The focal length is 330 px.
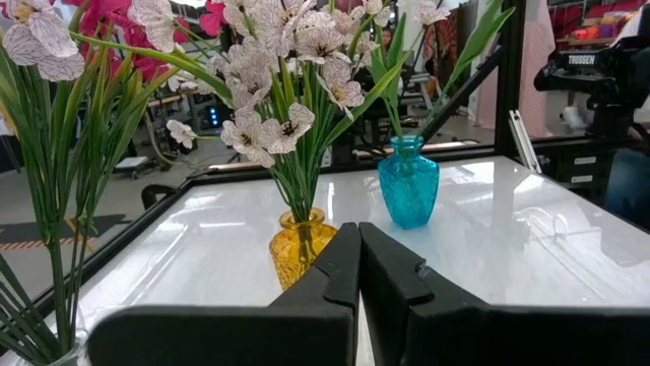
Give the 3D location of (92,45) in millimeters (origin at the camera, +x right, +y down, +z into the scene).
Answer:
(-141, -85, 196)

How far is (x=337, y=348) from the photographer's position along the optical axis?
3.6 centimetres

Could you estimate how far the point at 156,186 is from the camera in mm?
719

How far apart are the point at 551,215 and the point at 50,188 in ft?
1.80

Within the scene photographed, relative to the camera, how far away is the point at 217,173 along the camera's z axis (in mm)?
810

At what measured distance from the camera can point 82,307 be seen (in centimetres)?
38.5

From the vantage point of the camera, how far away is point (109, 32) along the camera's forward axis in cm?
19.7

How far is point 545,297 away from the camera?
0.32 metres

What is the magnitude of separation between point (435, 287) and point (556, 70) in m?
0.68

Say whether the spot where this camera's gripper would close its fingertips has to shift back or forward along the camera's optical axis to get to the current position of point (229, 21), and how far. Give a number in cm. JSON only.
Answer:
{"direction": "forward", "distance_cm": 11.0}

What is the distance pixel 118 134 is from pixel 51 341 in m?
0.14

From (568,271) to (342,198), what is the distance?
13.77 inches

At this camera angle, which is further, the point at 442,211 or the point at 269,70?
the point at 442,211

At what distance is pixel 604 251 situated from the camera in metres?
0.37

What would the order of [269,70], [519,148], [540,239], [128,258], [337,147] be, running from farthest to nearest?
1. [337,147]
2. [519,148]
3. [128,258]
4. [540,239]
5. [269,70]

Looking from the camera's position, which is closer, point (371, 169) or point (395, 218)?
point (395, 218)

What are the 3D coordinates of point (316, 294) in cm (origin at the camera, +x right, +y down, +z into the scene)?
(-0.2, 2.1, 6.3)

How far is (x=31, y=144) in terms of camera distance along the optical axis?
0.17m

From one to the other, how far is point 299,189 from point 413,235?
0.23m

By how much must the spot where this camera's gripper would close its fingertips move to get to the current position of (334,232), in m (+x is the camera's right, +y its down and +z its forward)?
(-0.003, 0.028, 0.233)

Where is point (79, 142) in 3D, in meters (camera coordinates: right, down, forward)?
(-0.154, -0.027, 0.202)

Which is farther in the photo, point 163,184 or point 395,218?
point 163,184

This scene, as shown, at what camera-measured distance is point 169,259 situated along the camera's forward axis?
1.532 ft

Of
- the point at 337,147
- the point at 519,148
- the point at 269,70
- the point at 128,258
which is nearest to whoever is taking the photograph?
the point at 269,70

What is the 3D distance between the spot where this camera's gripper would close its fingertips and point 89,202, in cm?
19.0

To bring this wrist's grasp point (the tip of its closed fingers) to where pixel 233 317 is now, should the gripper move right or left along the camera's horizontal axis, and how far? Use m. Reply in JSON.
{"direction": "left", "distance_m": 0.020}

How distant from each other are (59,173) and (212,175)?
633 millimetres
